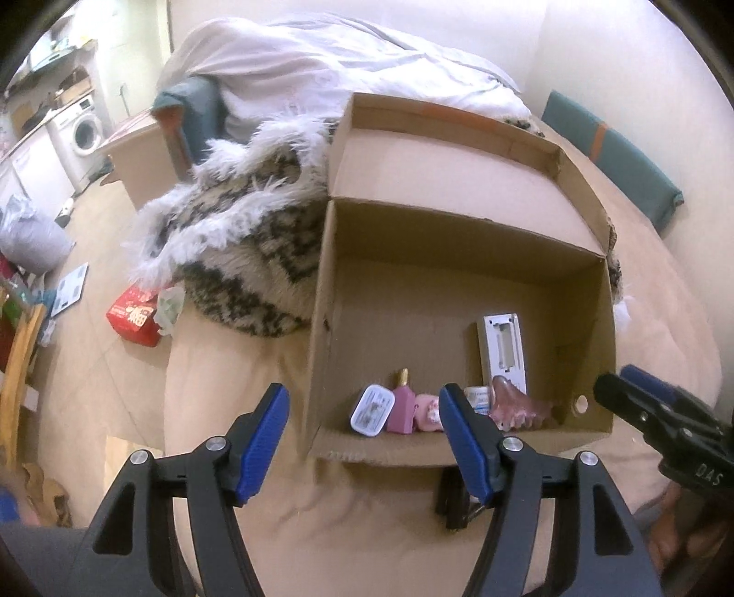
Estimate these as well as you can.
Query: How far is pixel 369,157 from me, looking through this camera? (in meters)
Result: around 0.242 meters
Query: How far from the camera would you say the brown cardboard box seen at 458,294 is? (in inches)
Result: around 11.7 inches
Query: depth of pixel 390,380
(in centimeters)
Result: around 27.0 centimeters
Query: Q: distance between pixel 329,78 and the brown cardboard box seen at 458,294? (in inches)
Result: around 16.4 inches
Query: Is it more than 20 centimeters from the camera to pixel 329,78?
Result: yes
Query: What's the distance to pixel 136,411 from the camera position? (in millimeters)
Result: around 616 millimeters
